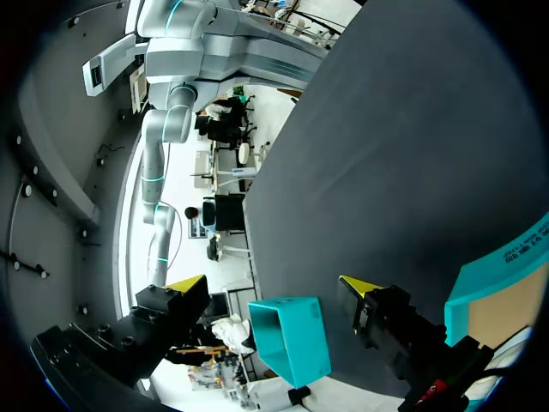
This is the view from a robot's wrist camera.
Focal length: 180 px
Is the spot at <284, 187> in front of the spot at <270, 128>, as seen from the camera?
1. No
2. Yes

2

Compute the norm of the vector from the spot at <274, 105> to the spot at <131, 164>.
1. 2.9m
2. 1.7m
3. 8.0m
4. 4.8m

1

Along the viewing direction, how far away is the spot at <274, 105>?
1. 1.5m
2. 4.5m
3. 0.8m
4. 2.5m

4

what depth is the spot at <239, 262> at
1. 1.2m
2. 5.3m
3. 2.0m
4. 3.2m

4

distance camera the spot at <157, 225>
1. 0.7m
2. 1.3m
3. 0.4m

1

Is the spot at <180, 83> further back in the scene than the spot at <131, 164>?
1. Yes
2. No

2

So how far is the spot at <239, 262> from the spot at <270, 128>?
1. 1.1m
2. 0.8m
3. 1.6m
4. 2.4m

4

